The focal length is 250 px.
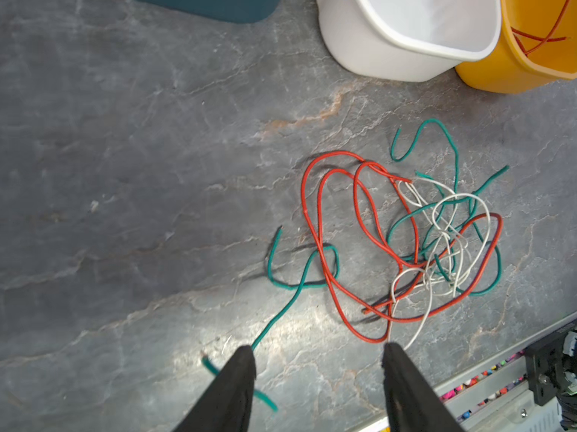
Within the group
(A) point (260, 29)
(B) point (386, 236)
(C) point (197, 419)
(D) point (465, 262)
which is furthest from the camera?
(D) point (465, 262)

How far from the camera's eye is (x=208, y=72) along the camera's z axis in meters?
0.193

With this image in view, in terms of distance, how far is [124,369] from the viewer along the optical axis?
16.9cm

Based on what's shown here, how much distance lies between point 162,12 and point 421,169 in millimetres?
252

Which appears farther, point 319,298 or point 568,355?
point 568,355

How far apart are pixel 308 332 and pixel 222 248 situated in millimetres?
94

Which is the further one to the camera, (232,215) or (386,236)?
(386,236)

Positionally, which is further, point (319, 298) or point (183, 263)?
point (319, 298)

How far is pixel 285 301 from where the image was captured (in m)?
0.203

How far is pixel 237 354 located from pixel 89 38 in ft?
0.655

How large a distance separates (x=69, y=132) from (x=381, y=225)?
0.237 meters

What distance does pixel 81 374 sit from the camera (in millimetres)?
163

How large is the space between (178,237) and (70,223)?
2.26 inches

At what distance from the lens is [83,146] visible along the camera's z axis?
16.8cm

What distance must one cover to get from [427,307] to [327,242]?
0.435 feet

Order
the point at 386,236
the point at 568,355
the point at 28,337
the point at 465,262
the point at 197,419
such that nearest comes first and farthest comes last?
the point at 197,419, the point at 28,337, the point at 386,236, the point at 465,262, the point at 568,355

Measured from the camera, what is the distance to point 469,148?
0.923 feet

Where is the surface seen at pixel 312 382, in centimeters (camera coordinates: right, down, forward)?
(2.1, 12.7, 20.7)

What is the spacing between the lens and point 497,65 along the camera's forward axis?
0.237 metres

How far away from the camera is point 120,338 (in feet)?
0.556

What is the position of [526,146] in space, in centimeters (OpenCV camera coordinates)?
(33.1, -9.0, 32.1)

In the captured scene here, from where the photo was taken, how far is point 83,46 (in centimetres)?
17.1

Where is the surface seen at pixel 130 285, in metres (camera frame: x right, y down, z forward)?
(-0.099, 0.041, 0.172)
